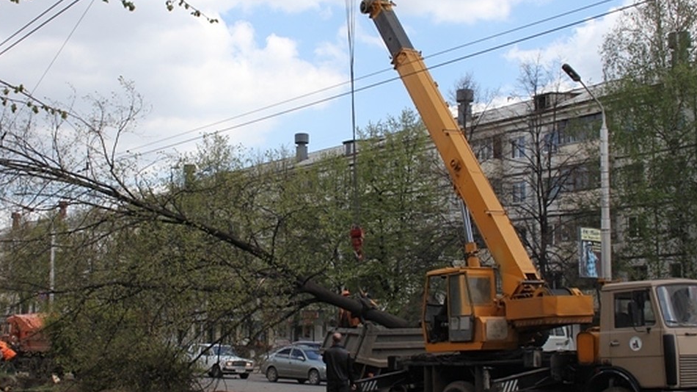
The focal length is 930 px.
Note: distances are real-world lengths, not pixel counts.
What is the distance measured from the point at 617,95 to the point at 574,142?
5.20 metres

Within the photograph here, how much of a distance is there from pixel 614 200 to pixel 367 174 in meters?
11.5

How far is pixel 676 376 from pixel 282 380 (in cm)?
2518

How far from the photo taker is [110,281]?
19033 millimetres

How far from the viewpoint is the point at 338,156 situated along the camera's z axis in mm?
46610

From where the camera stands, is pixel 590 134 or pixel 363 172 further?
pixel 363 172

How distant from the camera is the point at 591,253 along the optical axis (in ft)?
73.5

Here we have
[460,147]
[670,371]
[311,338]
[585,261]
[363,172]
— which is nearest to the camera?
[670,371]

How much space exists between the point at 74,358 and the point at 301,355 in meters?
14.7

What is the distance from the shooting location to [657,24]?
3585cm

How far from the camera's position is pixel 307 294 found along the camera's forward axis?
68.6ft

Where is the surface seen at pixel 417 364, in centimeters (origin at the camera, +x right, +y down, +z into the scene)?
(134, 329, 1837)

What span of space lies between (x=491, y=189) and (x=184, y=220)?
6.15 metres

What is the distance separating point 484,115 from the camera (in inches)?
1709

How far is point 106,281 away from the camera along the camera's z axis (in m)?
19.1

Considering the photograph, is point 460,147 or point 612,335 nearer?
point 612,335

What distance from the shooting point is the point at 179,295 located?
18.3 meters

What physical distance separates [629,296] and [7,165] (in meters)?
11.8

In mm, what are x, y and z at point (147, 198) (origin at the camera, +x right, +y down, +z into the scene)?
(-4141, 54, 19158)

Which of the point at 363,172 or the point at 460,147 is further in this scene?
the point at 363,172

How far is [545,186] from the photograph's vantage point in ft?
124

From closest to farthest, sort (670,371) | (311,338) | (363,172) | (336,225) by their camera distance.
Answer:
(670,371) → (336,225) → (363,172) → (311,338)

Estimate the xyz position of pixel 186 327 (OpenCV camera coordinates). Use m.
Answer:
(-3.26, 2.65, 18.76)
